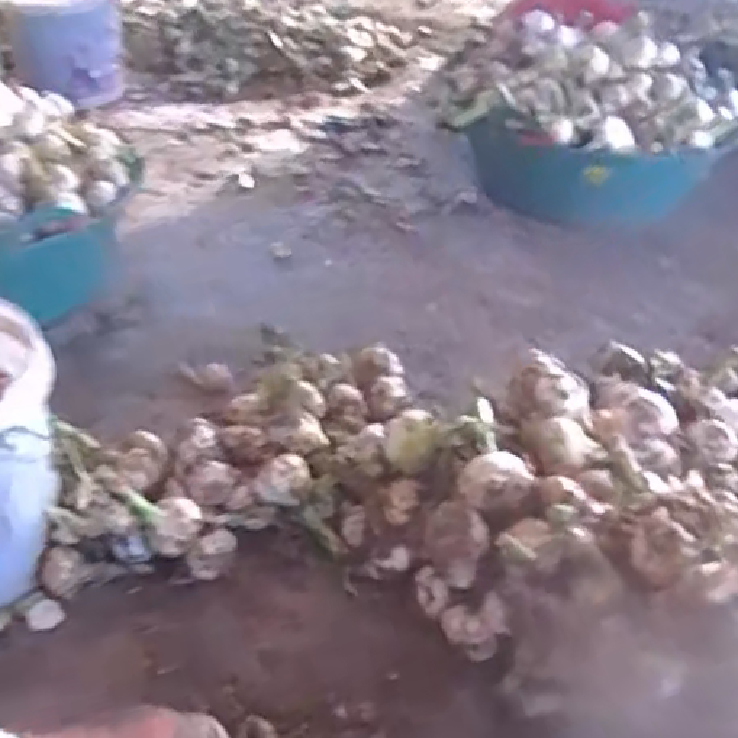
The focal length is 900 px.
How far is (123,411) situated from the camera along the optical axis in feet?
3.730

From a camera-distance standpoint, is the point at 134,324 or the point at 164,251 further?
the point at 164,251

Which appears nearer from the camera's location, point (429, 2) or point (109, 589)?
point (109, 589)

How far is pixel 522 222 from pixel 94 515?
94.1 centimetres

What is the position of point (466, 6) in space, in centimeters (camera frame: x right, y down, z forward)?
(26.9, -100.3, 250.5)

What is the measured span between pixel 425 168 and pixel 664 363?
862 millimetres

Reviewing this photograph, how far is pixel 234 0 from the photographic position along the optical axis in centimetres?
226.8

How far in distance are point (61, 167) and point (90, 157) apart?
0.061m

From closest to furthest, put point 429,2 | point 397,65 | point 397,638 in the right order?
1. point 397,638
2. point 397,65
3. point 429,2

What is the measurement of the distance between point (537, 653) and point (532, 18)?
120.7 centimetres

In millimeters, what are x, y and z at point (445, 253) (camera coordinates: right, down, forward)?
(128, -193, 1501)

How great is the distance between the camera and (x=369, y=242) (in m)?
1.488

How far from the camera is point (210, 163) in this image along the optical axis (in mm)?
1727

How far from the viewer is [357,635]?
852mm

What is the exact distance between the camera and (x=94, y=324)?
1.312 meters

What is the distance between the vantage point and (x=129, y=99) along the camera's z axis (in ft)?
6.629

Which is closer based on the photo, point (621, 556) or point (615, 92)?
point (621, 556)

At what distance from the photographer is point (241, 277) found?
4.764ft

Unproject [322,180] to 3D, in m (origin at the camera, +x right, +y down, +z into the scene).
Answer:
(-0.084, -0.342, 1.650)

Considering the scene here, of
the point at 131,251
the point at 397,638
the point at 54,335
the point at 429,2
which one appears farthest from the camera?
the point at 429,2

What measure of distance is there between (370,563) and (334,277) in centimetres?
63.0

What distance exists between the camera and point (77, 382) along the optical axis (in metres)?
1.184

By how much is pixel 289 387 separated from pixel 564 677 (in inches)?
15.68
